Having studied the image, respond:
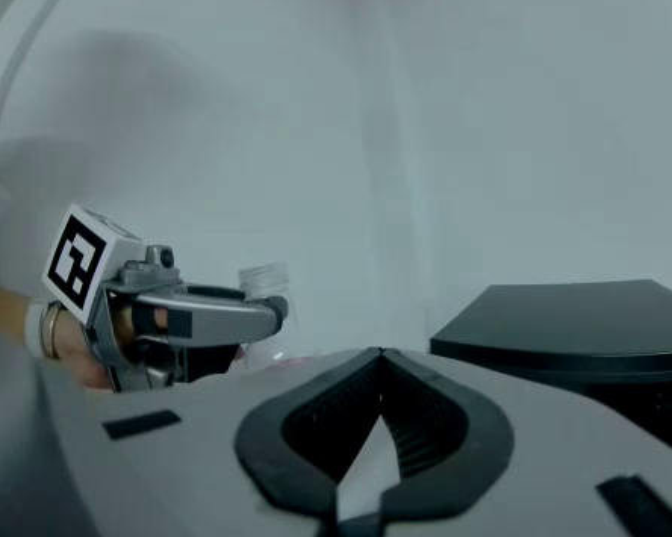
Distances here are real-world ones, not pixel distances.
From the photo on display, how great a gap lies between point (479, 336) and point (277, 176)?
0.508 m

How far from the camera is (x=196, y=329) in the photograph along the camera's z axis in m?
0.142

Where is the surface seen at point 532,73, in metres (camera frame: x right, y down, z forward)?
(0.445, -0.463, 0.295)

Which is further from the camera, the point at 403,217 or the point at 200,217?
the point at 403,217

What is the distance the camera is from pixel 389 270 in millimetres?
664

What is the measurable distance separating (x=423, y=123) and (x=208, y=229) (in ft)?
2.018

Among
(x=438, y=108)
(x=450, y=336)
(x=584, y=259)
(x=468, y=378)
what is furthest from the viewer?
(x=438, y=108)

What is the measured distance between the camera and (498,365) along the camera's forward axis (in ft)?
0.670

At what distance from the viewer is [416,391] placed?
0.080 m

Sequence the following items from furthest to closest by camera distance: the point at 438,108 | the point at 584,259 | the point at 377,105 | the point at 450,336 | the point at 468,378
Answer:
1. the point at 377,105
2. the point at 438,108
3. the point at 584,259
4. the point at 450,336
5. the point at 468,378

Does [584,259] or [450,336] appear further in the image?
[584,259]

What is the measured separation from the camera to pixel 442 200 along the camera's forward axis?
0.550m

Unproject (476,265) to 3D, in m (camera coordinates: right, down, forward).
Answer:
(0.356, -0.001, 0.515)

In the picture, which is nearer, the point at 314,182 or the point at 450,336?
the point at 450,336

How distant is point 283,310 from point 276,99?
56.3 cm

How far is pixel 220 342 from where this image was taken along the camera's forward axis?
0.492 ft

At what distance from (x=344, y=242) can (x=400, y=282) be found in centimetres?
19.7

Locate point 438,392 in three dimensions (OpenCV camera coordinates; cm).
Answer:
(3.3, 4.4, 6.9)

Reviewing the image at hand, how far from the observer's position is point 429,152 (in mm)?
552

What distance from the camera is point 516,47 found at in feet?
0.973

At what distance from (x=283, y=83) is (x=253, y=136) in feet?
0.631

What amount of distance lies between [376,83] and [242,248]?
0.658 meters

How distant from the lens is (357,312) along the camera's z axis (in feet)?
2.106
